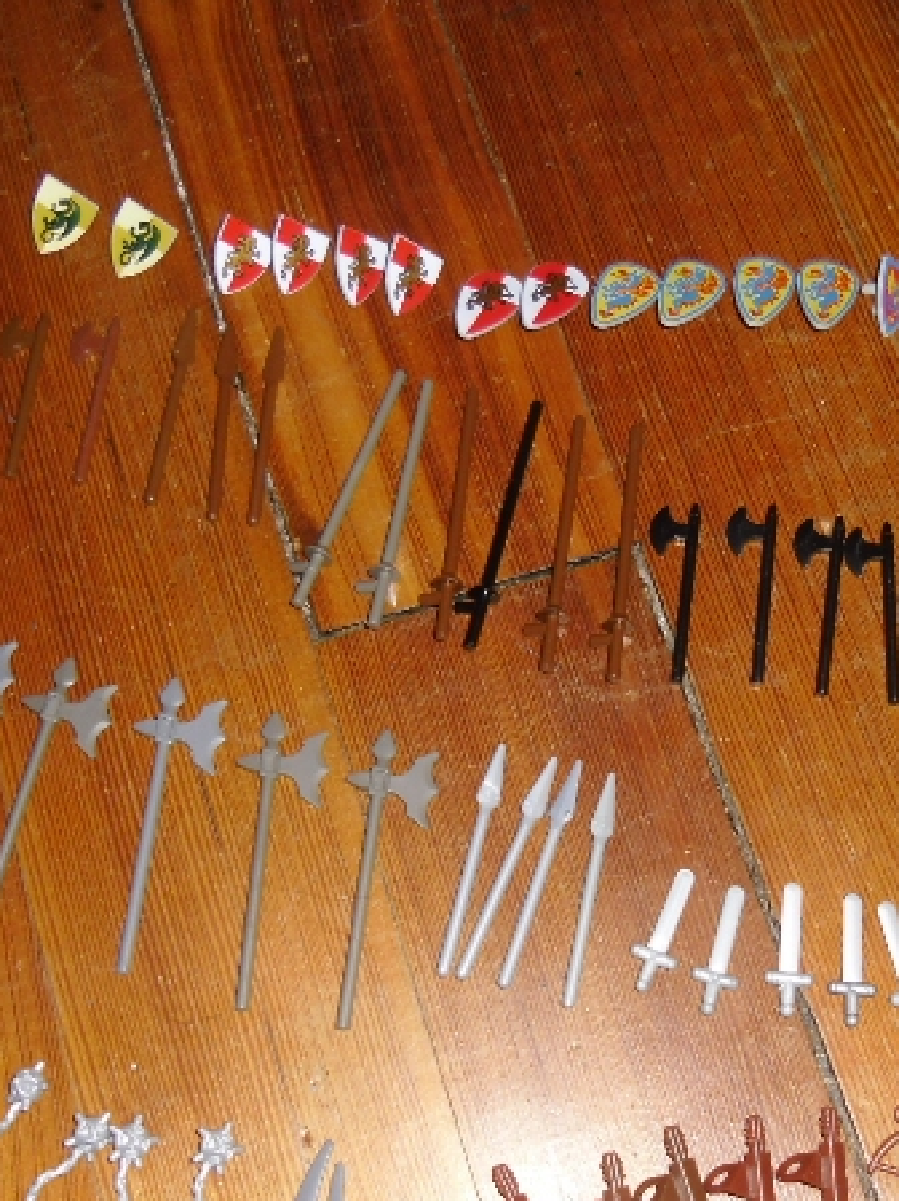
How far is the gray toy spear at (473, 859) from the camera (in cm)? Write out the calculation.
Opposite edges: (504, 742), (437, 974)
Actual size ≈ 5.6 cm
Size in the image = √((504 - 437)² + (974 - 742)²) = 241 px
Focal length ≈ 1670 px
Depth = focal length × actual size / size in the image = 1670 × 5.6 / 241 = 38.8 cm
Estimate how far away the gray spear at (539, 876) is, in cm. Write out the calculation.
Opposite edges: (580, 760), (499, 985)
Actual size ≈ 5.5 cm
Size in the image = √((580 - 499)² + (985 - 760)²) = 239 px
Depth = focal length × actual size / size in the image = 1670 × 5.5 / 239 = 38.4 cm
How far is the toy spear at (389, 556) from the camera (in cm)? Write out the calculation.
Opposite edges: (434, 384), (368, 595)
Actual size ≈ 5.5 cm
Size in the image = √((434 - 368)² + (595 - 384)²) = 221 px
Depth = focal length × actual size / size in the image = 1670 × 5.5 / 221 = 41.6 cm
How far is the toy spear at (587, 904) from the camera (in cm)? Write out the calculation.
Opposite edges: (614, 772), (565, 1004)
Actual size ≈ 5.5 cm
Size in the image = √((614 - 565)² + (1004 - 772)²) = 237 px
Depth = focal length × actual size / size in the image = 1670 × 5.5 / 237 = 38.8 cm
